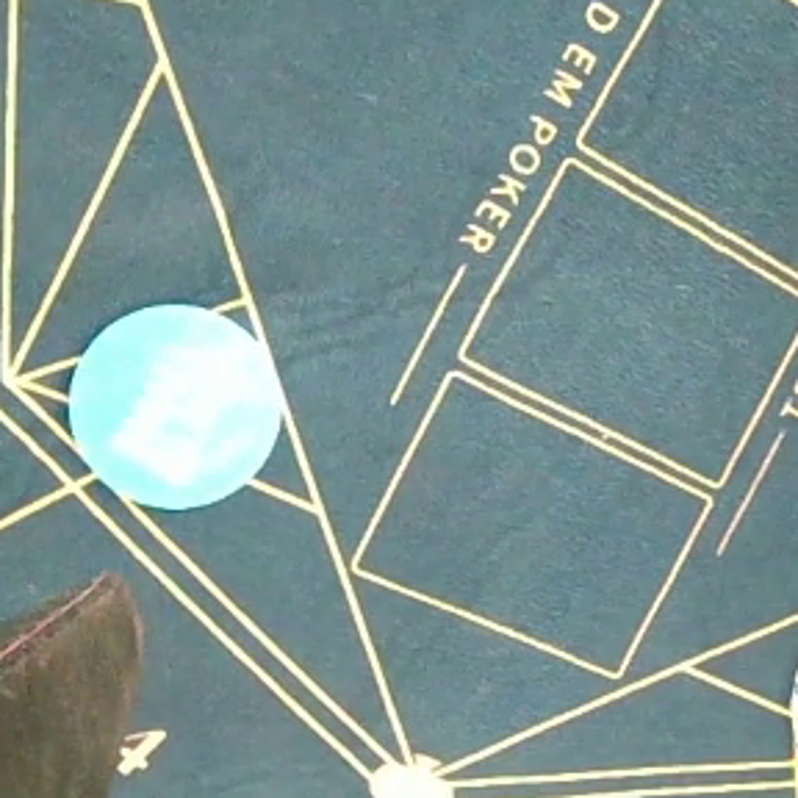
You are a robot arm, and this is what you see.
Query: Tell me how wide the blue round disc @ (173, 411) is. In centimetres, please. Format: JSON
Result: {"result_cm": 5.1}
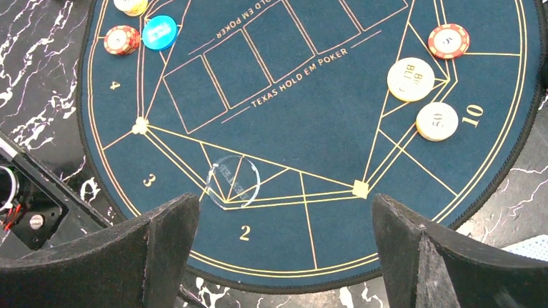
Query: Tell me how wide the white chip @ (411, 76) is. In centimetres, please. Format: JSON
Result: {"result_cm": 5.0}
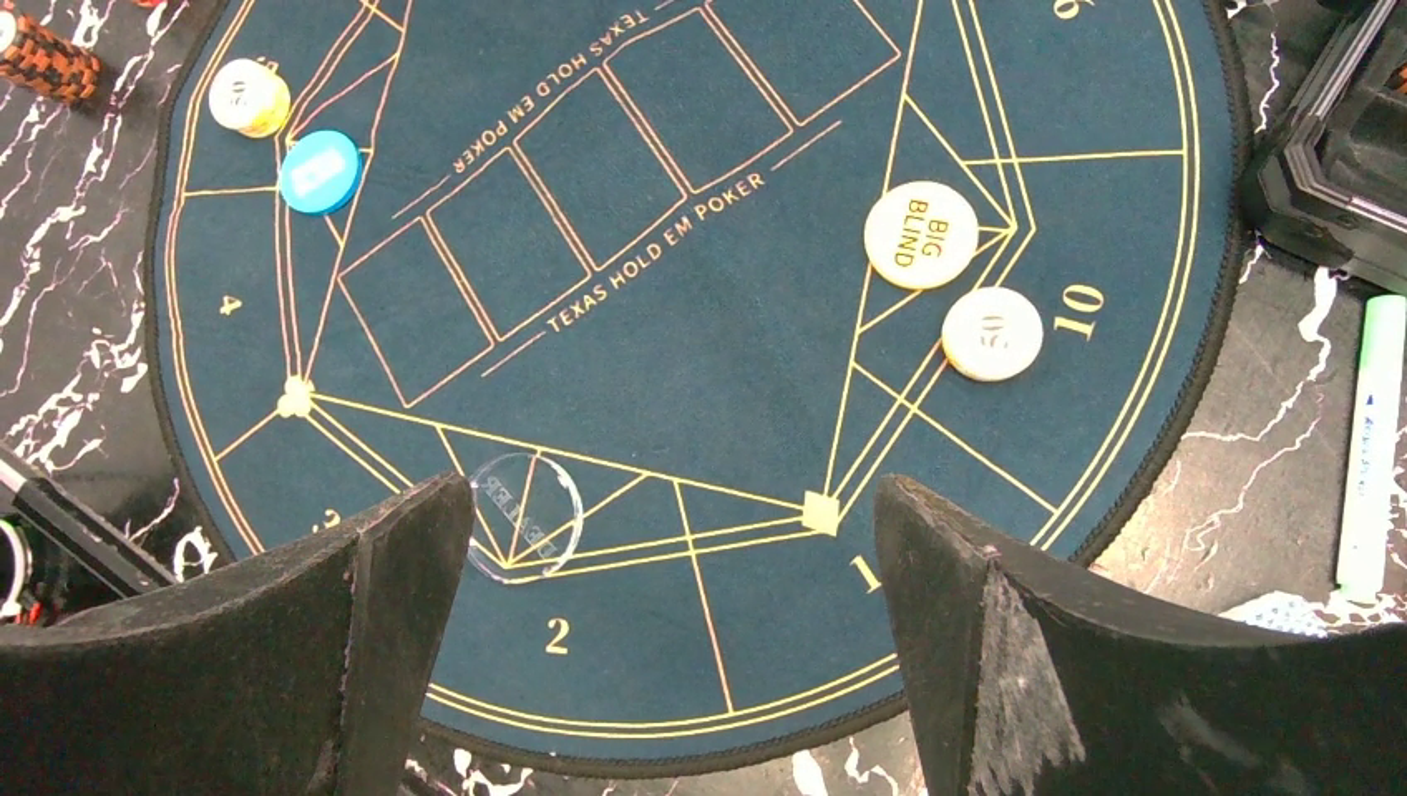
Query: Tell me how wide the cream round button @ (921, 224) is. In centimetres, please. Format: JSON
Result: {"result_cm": 5.0}
